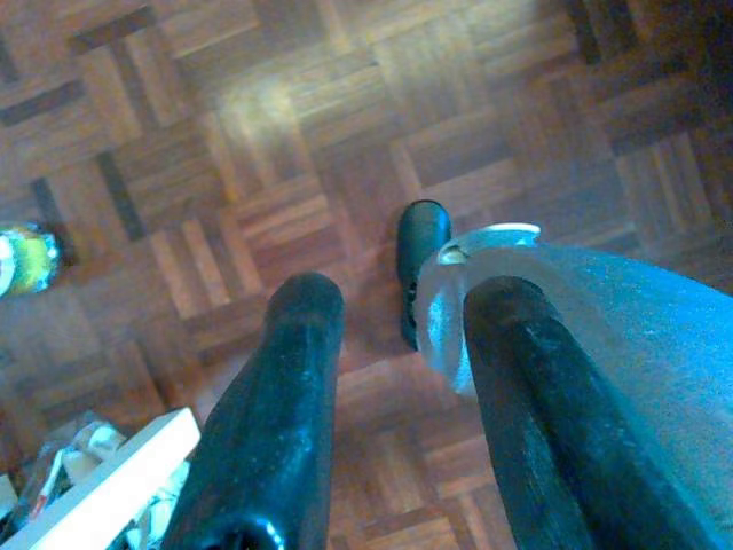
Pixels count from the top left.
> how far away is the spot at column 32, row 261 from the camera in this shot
0.613 m
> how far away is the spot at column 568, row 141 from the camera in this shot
0.612 m
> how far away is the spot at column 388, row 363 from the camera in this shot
0.659 m
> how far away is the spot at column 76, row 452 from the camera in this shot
0.645 m
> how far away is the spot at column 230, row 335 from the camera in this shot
0.664 m
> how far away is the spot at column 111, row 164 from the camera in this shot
0.639 m
